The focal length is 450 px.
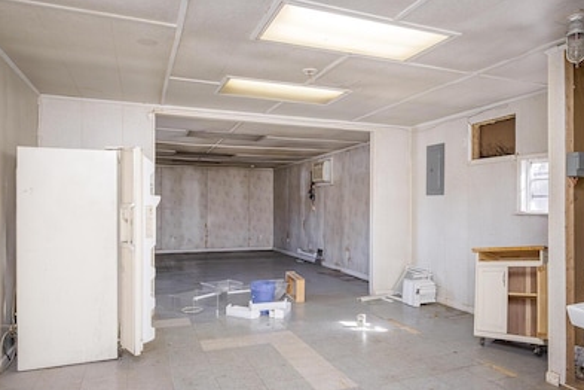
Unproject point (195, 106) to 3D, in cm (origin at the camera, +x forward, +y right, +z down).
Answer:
(545, -112, -104)

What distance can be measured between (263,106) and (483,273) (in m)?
3.05

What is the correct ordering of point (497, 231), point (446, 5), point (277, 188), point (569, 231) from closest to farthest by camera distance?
point (446, 5) < point (569, 231) < point (497, 231) < point (277, 188)

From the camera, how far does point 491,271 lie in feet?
13.6

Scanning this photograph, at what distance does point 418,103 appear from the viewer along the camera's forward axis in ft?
16.6

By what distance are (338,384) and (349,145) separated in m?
5.77

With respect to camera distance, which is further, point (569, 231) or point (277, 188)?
point (277, 188)

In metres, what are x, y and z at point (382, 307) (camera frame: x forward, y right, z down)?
(5.74, 1.19, 1.47)

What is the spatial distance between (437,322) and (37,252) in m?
3.99

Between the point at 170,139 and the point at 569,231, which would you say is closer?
the point at 569,231

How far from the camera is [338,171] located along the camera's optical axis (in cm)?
929

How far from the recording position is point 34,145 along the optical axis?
499cm

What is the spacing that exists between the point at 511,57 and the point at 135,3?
2732 mm

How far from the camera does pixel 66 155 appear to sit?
386 cm

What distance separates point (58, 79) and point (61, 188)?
1.23 meters

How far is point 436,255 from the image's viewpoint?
601 centimetres

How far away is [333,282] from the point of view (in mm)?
7725

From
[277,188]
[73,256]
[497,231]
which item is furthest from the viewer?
[277,188]

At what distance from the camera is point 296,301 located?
20.1 ft

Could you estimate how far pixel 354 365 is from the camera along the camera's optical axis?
144 inches

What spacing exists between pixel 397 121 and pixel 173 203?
7.46 m

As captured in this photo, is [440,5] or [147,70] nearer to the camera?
[440,5]

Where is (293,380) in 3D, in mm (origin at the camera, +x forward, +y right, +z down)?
(3377, 19, 1406)
